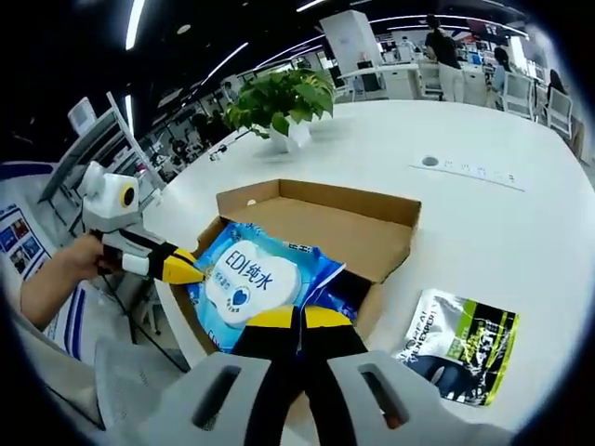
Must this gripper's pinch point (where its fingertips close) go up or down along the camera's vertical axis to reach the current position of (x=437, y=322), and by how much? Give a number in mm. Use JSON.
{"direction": "down", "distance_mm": 64}

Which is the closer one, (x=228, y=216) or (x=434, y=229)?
(x=434, y=229)

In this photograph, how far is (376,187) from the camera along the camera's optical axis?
1.195 ft

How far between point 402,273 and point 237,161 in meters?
0.825

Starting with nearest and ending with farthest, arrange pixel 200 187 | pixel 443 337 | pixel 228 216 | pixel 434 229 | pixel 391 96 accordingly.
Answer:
pixel 443 337 < pixel 434 229 < pixel 228 216 < pixel 200 187 < pixel 391 96

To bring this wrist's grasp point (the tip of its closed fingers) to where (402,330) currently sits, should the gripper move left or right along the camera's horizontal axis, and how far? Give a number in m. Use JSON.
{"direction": "right", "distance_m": 0.108}

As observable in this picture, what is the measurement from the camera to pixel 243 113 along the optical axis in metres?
0.545

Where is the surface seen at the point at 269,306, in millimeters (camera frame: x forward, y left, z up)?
(129, 21, -62)

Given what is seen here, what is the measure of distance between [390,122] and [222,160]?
0.848 metres

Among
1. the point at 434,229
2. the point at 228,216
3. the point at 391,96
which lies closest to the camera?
the point at 434,229

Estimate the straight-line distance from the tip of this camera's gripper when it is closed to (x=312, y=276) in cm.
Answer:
1.7

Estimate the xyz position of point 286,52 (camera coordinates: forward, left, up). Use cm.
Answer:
(449.3, 37.0, 528.1)

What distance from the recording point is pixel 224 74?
15.342 feet

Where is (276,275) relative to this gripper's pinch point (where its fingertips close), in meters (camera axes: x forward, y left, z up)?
(0.020, 0.028, 0.012)

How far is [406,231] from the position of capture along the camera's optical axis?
0.780ft

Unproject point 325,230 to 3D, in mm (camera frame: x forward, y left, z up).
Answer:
(254, -36, -14)

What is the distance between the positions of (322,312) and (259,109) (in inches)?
22.71

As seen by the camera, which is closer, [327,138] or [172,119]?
[327,138]

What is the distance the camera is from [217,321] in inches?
5.53

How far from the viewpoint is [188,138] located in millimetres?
4726

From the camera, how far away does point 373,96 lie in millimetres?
3375

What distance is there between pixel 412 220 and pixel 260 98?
0.500 meters

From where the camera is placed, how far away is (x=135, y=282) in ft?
3.694

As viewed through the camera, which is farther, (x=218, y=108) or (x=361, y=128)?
(x=218, y=108)

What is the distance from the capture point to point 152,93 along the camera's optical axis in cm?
341.9

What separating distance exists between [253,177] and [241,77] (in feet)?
20.946

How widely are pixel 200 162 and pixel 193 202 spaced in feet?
2.405
